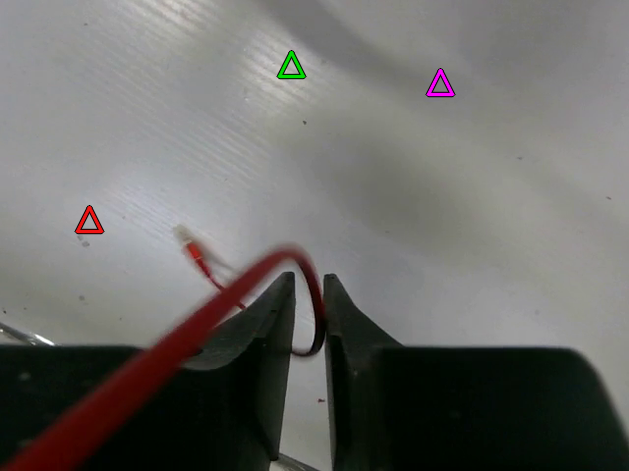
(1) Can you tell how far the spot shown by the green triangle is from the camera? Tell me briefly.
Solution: Around 21.7 cm.
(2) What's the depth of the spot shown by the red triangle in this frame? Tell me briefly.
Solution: Maybe 23.9 cm.
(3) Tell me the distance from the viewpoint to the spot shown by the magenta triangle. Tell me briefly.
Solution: Its depth is about 22.1 cm.
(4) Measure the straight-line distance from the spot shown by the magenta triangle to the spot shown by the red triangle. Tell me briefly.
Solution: It's about 22.8 cm.
